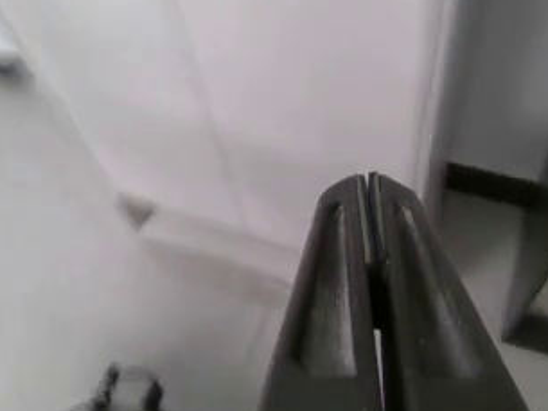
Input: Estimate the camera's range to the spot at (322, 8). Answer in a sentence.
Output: The estimated depth of the spot at (322, 8) from the camera is 62.9cm.
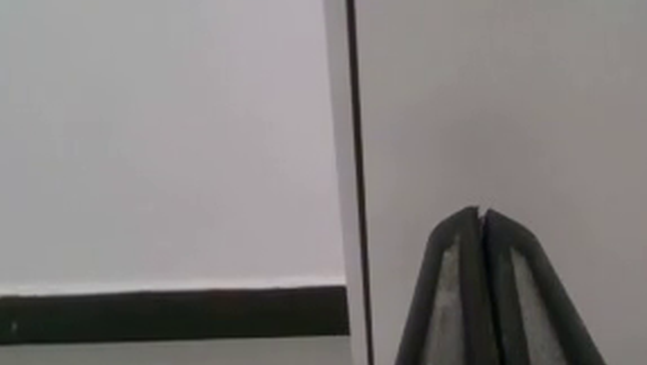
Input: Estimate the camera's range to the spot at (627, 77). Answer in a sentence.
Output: The estimated depth of the spot at (627, 77) from the camera is 37.2cm.
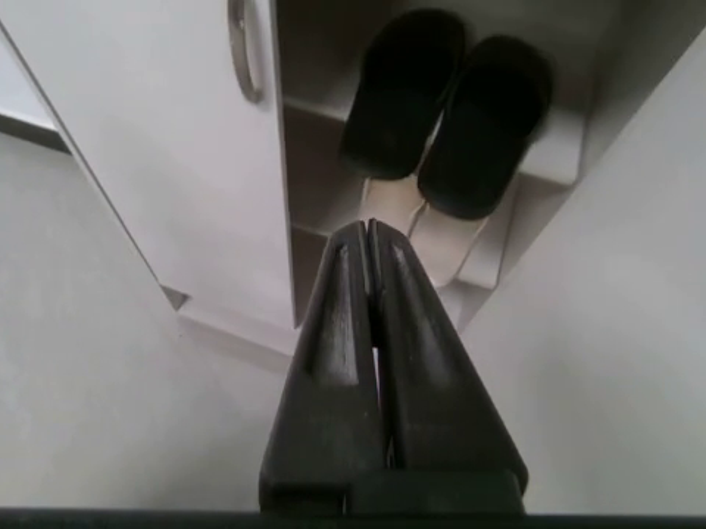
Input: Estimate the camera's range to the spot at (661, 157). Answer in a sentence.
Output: The estimated depth of the spot at (661, 157) from the camera is 31.7cm.
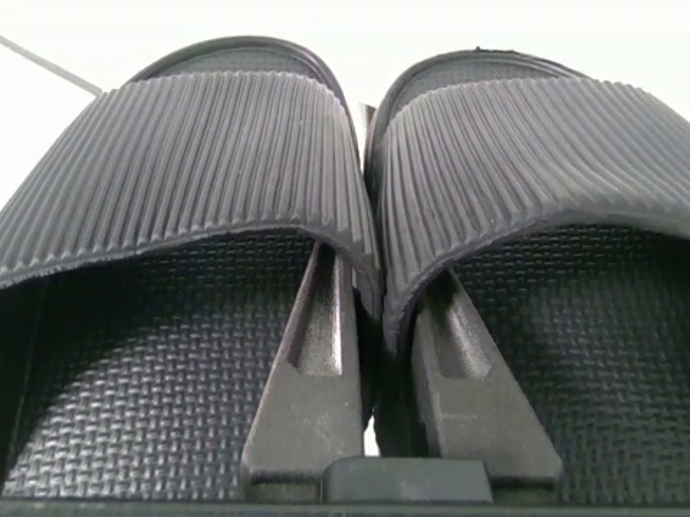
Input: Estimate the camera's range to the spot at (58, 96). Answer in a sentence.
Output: The estimated depth of the spot at (58, 96) from the camera is 159.5cm.
